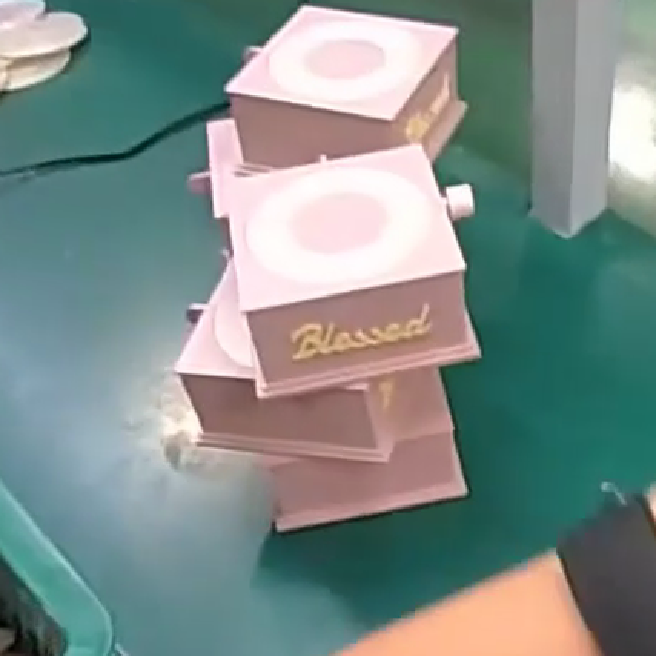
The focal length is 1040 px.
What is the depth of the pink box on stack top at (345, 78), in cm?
60.9
